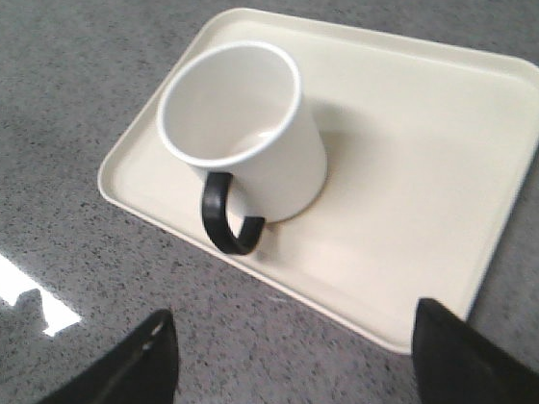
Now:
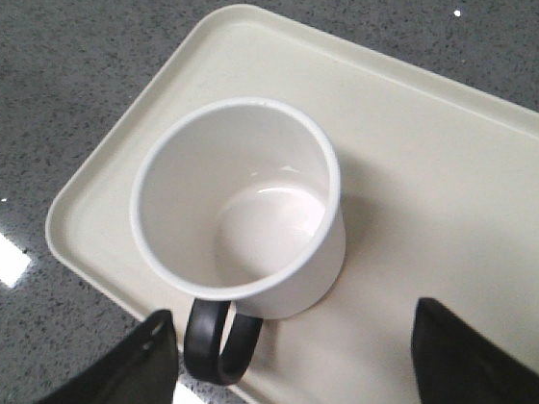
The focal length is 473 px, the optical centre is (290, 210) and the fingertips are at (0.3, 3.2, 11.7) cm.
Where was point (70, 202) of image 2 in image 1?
[116, 163]
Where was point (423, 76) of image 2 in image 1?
[377, 36]
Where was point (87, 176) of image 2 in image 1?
[127, 143]
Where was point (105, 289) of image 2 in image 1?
[147, 217]
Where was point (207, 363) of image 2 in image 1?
[220, 224]
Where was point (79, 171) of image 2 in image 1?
[121, 139]
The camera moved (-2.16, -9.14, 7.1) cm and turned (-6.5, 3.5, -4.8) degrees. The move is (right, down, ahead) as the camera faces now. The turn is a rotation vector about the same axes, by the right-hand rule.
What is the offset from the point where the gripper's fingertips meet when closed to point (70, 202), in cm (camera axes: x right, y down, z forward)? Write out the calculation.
In image 1: (116, 163)
Lens distortion: small
Corrected for the turn = (116, 163) rotated by (6.5, -3.5, 4.8) degrees = (86, 90)
Parallax in y = 90 − 202 = -112 px
Pixels from centre = 90 − 210 = -120 px
Depth = (focal length × move down − pixels from centre × move ahead) / parallax = (473 × (-9.14) − (-120) × 7.1) / (-112) = (-4323.22 − (-852)) / (-112) = -3471.22 / (-112) = 31.0 cm
Right of the camera = (x − centre x) × depth / focal length = (70 − 290) × 31.0 / 473 = -14.4 cm
Down from the camera = (y − centre y) × depth / focal length = (202 − 210) × 31.0 / 473 = -0.5 cm
Offset = (right, down, depth) − fingertips = (-14.4, -0.5, 31.0) − (0.3, 3.2, 11.7) = (-14.7, -3.7, 19.3) cm
Would the fingertips close on that exact spot? no
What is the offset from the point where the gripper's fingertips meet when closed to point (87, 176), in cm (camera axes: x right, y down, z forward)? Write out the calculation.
In image 1: (127, 143)
Lens distortion: small
Corrected for the turn = (127, 143) rotated by (6.5, -3.5, 4.8) degrees = (98, 69)
Parallax in y = 69 − 176 = -107 px
Pixels from centre = 69 − 210 = -141 px
Depth = (focal length × move down − pixels from centre × move ahead) / parallax = (473 × (-9.14) − (-141) × 7.1) / (-107) = (-4323.22 − (-1001.1)) / (-107) = -3322.12 / (-107) = 31.0 cm
Right of the camera = (x − centre x) × depth / focal length = (87 − 290) × 31.0 / 473 = -13.3 cm
Down from the camera = (y − centre y) × depth / focal length = (176 − 210) × 31.0 / 473 = -2.2 cm
Offset = (right, down, depth) − fingertips = (-13.3, -2.2, 31.0) − (0.3, 3.2, 11.7) = (-13.6, -5.4, 19.3) cm
Would the fingertips close on that exact spot? no
